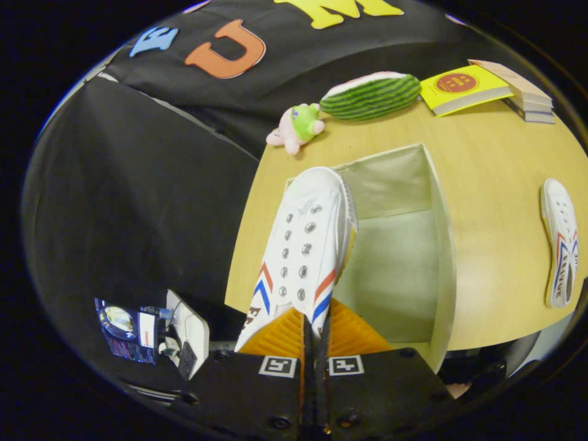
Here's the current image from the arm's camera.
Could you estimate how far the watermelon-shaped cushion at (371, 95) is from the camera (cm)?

35.8

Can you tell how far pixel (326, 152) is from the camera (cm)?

52.7

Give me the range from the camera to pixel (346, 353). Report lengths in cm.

7.0

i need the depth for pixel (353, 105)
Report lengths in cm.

40.4

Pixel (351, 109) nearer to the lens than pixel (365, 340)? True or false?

False

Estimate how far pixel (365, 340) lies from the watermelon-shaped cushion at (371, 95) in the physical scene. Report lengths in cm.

52.8

